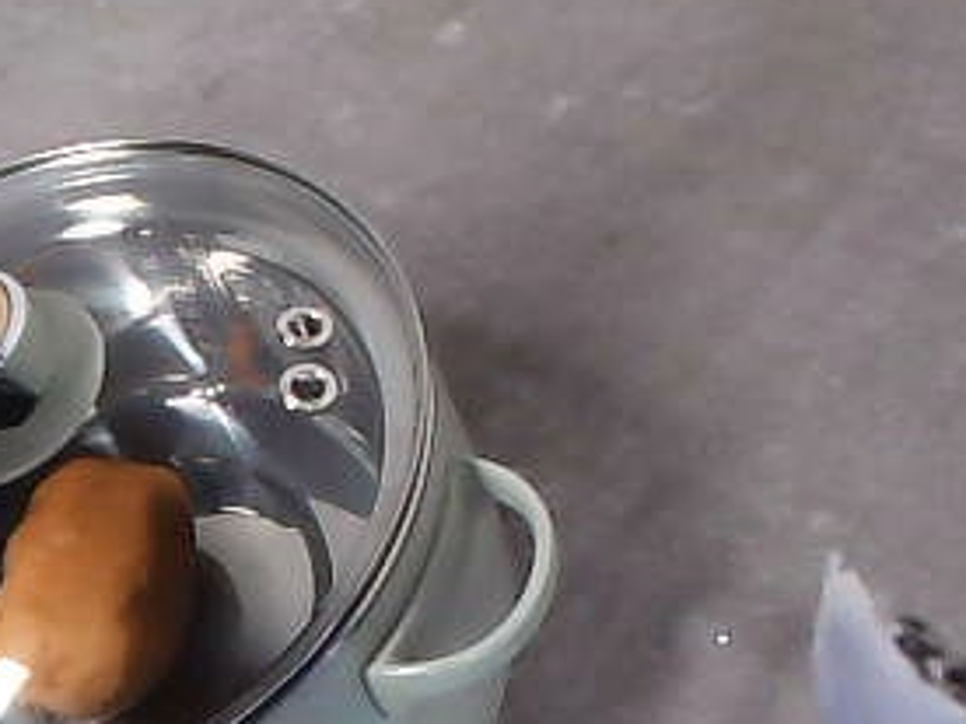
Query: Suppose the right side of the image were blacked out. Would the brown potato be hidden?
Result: no
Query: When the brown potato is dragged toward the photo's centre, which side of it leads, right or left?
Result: right
